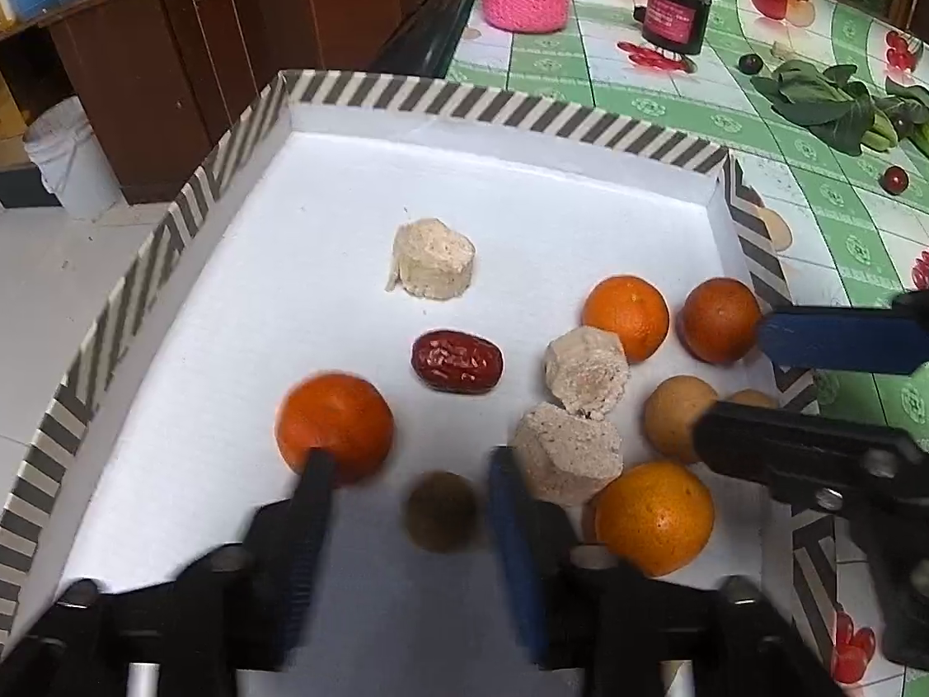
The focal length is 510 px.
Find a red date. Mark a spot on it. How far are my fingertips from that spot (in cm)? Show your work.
Where the fingertips would meet: at (408, 462), depth ≈ 13.1 cm
Red date: at (457, 361), depth ≈ 15.4 cm
Ahead = object depth − fingertip depth = 15.4 − 13.1 = 2.3 cm
Right of the fingertips ≈ 1.5 cm
Down from the fingertips ≈ -2.5 cm
Distance = √(ahead² + right² + down²) = √(2.3² + 1.5² + (-2.5)²) = 3.7 cm
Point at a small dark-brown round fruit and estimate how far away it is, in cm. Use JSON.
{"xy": [440, 509], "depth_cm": 14.0}
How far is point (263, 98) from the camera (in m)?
0.206
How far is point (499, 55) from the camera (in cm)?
33.7
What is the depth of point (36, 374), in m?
1.098
